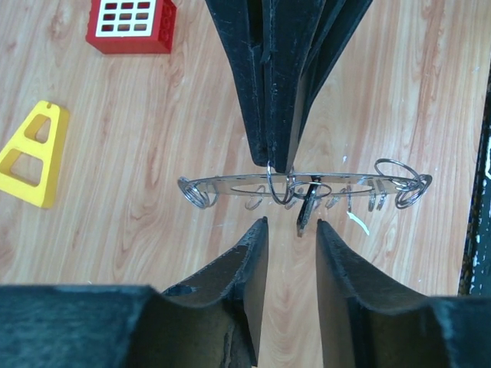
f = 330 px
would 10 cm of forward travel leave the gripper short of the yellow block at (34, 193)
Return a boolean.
True

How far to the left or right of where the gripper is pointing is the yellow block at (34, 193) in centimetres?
31.9 cm to the left

